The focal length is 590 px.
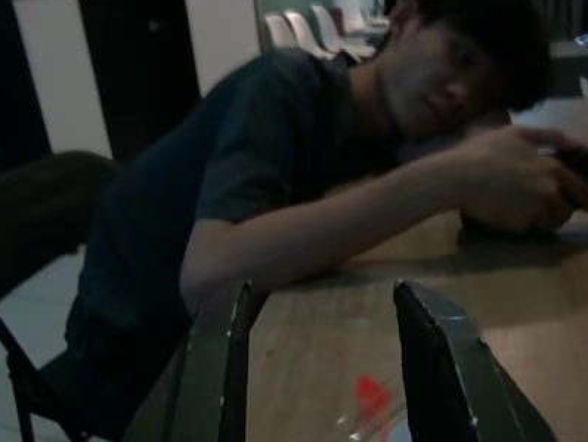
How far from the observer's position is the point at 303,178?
63.1 cm

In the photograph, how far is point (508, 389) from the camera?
0.251 ft

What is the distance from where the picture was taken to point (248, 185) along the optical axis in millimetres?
552

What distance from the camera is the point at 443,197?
47.8 cm

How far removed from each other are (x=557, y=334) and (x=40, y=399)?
73.4 centimetres

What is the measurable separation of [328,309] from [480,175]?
160 millimetres

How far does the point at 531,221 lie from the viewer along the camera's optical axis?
0.489 meters

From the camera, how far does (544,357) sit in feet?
1.217

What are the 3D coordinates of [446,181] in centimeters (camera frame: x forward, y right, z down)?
(47.7, 12.1, -3.1)

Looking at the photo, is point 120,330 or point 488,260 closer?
point 488,260

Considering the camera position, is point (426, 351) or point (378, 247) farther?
point (378, 247)

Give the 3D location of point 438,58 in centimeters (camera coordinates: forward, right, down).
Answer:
(67.6, 16.0, -18.0)

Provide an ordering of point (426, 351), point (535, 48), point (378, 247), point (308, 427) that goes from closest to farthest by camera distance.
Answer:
1. point (426, 351)
2. point (308, 427)
3. point (378, 247)
4. point (535, 48)

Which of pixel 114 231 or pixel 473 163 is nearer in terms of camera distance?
pixel 473 163

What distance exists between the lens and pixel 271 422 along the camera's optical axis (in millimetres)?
342

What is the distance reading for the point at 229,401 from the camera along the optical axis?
7.4 cm

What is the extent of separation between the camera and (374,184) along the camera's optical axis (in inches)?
19.34

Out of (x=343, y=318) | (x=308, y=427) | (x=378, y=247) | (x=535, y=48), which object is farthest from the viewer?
(x=535, y=48)

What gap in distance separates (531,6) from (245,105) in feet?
1.135

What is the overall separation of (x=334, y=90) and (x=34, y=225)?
513mm

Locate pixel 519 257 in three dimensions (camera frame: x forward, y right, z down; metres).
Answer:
(0.501, 0.187, 0.031)

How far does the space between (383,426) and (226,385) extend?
27.6 centimetres

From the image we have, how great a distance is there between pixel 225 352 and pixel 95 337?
2.512ft
